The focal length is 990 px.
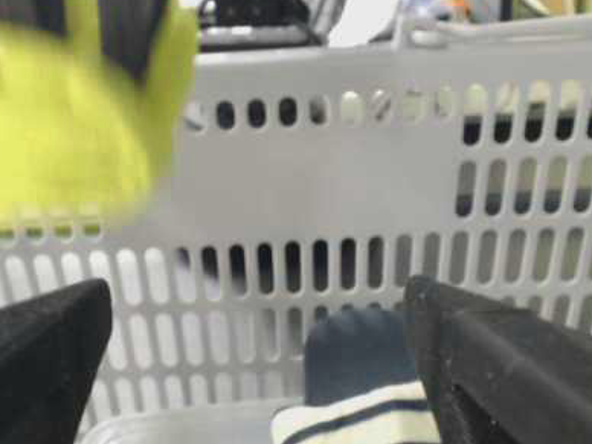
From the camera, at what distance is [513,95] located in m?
0.49

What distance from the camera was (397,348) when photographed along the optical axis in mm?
527

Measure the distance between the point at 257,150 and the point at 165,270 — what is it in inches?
3.41

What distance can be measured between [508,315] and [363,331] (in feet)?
1.33

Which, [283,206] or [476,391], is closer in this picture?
[476,391]

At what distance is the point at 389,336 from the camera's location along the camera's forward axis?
1.737 ft

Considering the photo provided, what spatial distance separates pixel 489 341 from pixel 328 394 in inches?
16.23

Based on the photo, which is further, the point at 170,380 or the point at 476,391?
the point at 170,380

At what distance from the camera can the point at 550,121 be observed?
1.644 feet

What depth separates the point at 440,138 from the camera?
0.50 metres

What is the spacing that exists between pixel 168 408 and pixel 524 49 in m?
0.27

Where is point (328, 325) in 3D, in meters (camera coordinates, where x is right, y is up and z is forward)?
(0.018, -0.056, 0.533)

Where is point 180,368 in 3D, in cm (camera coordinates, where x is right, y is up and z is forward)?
(-6.4, -8.2, 54.9)

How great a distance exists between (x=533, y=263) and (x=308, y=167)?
136 millimetres

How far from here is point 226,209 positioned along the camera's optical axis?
1.691ft

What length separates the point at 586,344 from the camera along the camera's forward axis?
4.46 inches

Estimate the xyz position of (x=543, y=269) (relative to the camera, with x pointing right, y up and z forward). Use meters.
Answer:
(0.140, -0.027, 0.569)

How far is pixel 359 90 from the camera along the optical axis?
0.48 m

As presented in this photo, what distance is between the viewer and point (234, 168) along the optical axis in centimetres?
50.3

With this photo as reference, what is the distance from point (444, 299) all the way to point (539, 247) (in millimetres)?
446
